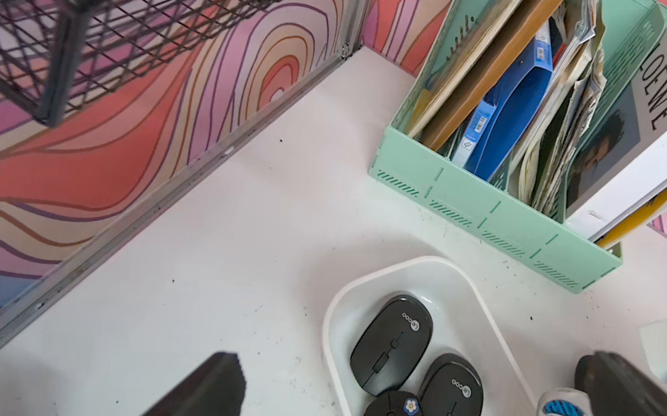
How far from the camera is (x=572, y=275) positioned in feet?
1.43

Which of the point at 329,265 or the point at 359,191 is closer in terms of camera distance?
the point at 329,265

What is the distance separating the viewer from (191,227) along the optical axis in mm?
425

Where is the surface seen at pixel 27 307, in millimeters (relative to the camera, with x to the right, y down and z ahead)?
(-261, 78, 403)

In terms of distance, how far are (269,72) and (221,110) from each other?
9.4 centimetres

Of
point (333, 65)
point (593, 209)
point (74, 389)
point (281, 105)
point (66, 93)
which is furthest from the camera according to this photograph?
point (333, 65)

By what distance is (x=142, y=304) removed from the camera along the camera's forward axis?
381 mm

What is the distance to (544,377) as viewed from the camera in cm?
39.6

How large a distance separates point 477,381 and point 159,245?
1.097 feet

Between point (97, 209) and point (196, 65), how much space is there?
6.64 inches

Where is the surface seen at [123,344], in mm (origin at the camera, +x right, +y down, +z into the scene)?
(-166, 103, 363)

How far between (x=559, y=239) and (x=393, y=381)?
0.815 feet

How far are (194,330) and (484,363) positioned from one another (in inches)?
10.87

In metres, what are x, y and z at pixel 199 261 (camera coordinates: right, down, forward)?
(-0.125, 0.046, 0.407)

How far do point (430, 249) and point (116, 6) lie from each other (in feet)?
1.35

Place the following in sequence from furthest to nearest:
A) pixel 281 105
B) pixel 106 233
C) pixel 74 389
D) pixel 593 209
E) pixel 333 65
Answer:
pixel 333 65, pixel 281 105, pixel 106 233, pixel 593 209, pixel 74 389

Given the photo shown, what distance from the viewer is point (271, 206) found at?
1.484ft

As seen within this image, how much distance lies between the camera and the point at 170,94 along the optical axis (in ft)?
1.39

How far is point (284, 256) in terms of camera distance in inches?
16.71

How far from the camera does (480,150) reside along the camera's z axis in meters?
0.42

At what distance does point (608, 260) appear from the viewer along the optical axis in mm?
390

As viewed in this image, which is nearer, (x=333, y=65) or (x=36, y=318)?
(x=36, y=318)

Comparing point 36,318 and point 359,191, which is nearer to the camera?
point 36,318
